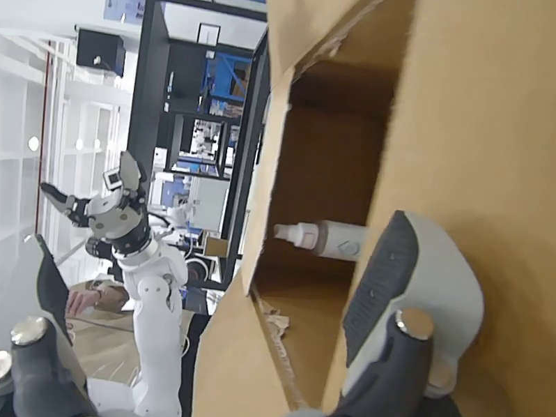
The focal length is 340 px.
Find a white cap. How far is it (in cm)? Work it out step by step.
Location: (302, 234)
Opposite edges: (275, 235), (318, 235)
Size in pixels = 318 − 275 = 43 px
Actual size ≈ 4.6 cm
Depth = focal length × actual size ÷ size in pixels = 340 × 4.6 ÷ 43 = 36.4 cm
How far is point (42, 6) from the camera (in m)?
3.31
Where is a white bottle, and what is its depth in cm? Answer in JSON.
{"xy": [329, 239], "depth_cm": 35.4}
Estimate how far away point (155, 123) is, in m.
1.14
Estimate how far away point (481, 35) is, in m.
0.11
